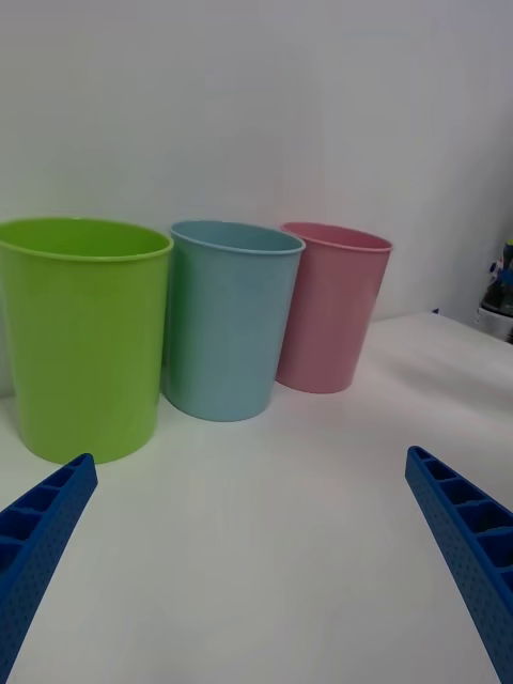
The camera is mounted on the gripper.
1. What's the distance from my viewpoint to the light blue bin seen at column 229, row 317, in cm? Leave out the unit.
46.9
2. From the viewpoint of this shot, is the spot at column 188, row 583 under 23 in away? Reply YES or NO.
YES
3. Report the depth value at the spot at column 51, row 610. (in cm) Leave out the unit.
30.0
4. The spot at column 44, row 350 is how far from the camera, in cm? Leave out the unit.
38.0
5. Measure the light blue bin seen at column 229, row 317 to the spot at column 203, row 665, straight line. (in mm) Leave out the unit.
310
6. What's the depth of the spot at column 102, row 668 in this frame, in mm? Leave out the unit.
273
